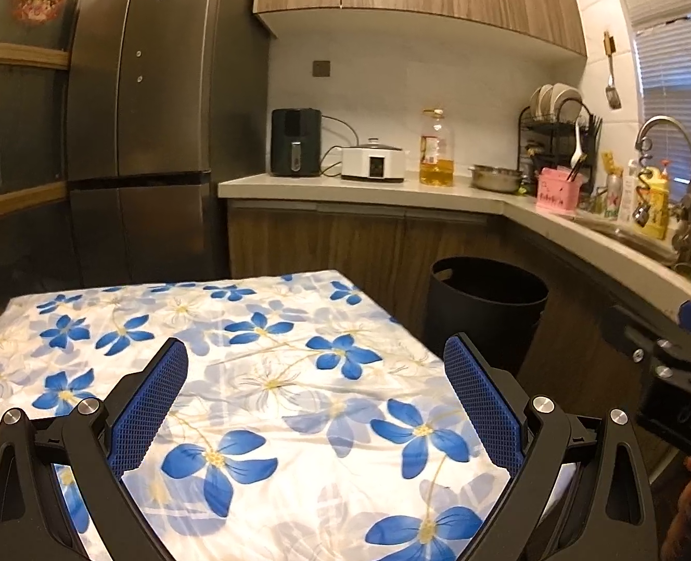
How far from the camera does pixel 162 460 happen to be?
22.1 centimetres

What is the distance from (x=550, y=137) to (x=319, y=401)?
1.731 m

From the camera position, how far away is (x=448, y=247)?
3.467 ft

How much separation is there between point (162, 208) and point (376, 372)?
2.966 ft

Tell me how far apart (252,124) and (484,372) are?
4.650 feet

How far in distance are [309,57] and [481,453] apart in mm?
1674

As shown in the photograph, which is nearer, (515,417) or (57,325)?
(515,417)

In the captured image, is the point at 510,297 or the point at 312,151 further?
the point at 312,151

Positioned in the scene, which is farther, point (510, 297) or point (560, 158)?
point (560, 158)

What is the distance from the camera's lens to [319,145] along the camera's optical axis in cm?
131.5

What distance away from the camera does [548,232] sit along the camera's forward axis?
678 millimetres

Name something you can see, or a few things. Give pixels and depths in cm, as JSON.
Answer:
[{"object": "floral tablecloth", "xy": [268, 390], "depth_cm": 34.0}]

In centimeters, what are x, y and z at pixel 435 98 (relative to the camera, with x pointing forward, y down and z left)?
(134.1, -88.8, -46.7)

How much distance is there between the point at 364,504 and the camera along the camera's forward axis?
0.228 metres

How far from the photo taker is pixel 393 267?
1093 millimetres

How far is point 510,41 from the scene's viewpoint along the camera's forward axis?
1.002 metres

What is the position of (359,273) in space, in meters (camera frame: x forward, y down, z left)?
(1.107, -0.025, -0.048)

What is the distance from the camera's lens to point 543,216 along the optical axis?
716 millimetres
